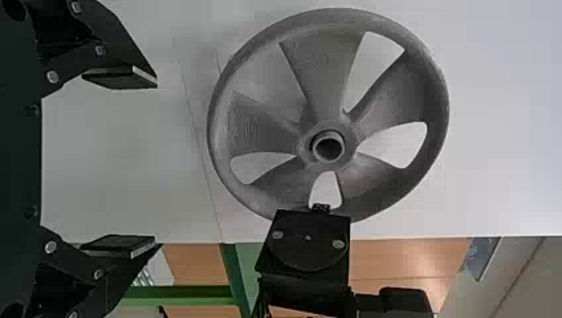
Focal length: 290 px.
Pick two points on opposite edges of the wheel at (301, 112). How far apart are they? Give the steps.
Physical span ~ 25.6 cm
Endpoints: (210, 110), (447, 117)
Span in pixels = sqrt((447 - 210)**2 + (117 - 110)**2) = 237 px
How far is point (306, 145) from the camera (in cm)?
33.9
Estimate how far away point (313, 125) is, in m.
0.33
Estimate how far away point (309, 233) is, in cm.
31.3
